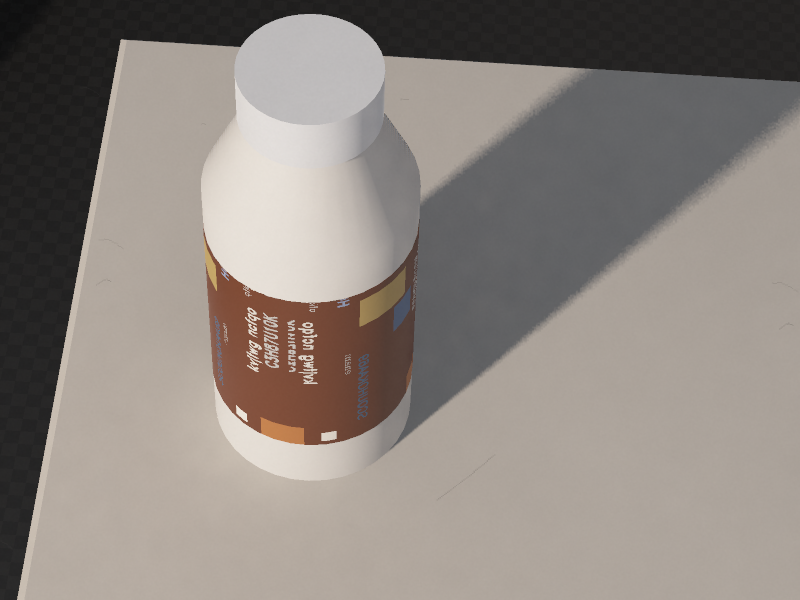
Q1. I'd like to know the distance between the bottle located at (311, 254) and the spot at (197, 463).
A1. The distance separating the bottle located at (311, 254) and the spot at (197, 463) is roughly 0.087 meters.

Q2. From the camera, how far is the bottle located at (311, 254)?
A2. The distance from the camera to the bottle located at (311, 254) is 0.478 meters.

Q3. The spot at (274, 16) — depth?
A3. Measured from the camera, the spot at (274, 16) is 1.501 meters away.

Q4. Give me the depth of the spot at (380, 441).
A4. The z-distance from the camera to the spot at (380, 441) is 0.542 meters.

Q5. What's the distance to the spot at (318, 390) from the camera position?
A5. The spot at (318, 390) lies at roughly 0.514 meters from the camera.

